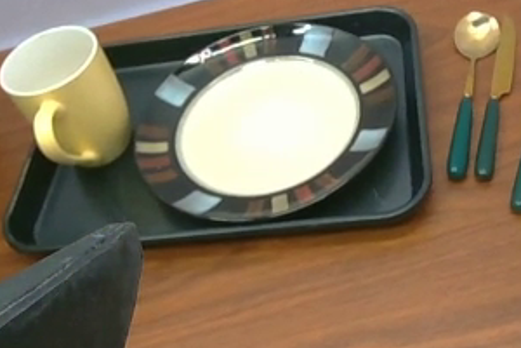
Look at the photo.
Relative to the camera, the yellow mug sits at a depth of 0.557 m.
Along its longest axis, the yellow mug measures 0.117 m.
